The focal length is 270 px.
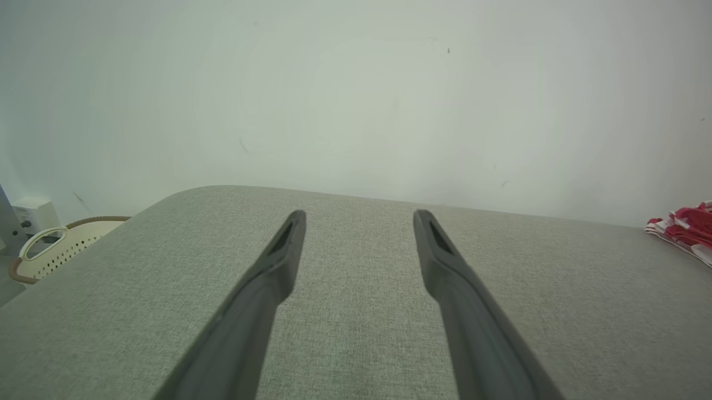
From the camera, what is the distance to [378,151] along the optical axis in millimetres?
553

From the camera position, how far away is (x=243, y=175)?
588 millimetres

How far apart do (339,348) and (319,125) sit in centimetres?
43.2

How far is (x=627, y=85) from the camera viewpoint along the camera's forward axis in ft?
1.58

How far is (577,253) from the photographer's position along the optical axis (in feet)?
1.05

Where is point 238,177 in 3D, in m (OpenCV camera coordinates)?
(-0.249, -0.034, 0.589)

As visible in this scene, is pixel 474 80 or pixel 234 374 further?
pixel 474 80

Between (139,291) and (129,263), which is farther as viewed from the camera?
(129,263)

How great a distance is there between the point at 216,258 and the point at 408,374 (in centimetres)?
20.3

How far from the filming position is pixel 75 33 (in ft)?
1.65

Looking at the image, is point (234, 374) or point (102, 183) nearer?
point (234, 374)

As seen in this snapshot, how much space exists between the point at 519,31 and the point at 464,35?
0.321ft

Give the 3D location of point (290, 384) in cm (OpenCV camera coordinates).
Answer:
(-3.9, 12.0, 16.7)

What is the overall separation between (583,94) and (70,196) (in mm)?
1151

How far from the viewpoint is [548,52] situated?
471 millimetres

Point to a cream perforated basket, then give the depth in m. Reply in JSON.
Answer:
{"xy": [62, 244], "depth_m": 0.594}

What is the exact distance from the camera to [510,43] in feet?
1.54

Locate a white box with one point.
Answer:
(34, 211)

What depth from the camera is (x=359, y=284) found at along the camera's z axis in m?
0.24

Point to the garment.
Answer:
(685,225)
